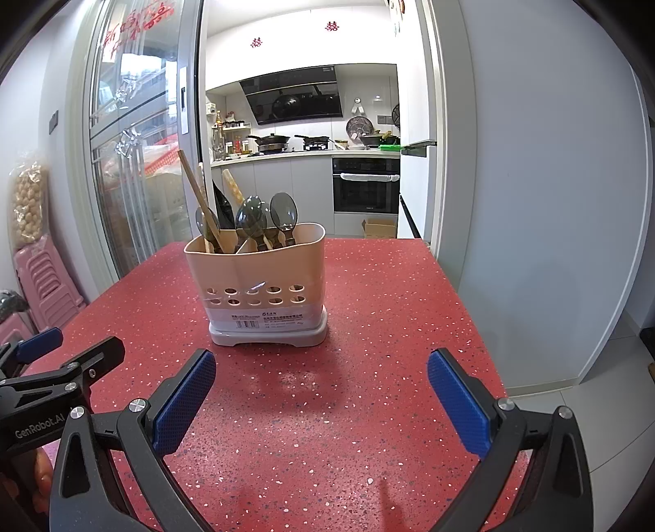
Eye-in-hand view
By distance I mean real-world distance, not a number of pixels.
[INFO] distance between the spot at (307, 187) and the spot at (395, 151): 0.78 m
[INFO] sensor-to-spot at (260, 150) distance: 2.10 m
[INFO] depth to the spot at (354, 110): 2.01 m
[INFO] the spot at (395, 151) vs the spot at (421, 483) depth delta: 1.54 m
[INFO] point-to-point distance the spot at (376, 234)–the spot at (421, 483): 1.82 m
